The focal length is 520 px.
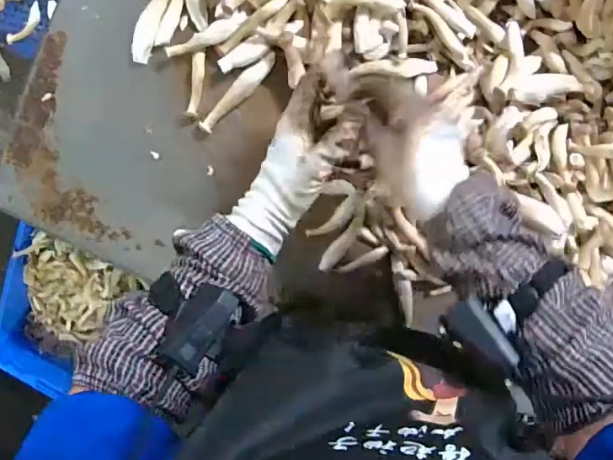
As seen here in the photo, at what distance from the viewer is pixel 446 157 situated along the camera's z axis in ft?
1.438

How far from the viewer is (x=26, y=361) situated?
47.90 inches

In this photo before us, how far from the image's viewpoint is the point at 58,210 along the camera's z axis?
1.914 feet

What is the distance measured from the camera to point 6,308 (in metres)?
1.120

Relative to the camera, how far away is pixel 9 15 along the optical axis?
2.475 ft

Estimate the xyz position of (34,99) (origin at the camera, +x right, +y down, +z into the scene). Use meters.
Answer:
(-0.337, -0.155, 0.557)

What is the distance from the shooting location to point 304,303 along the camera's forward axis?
1.962ft

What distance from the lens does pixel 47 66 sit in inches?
21.99

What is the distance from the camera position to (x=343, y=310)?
599mm

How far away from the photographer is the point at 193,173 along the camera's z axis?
23.07 inches
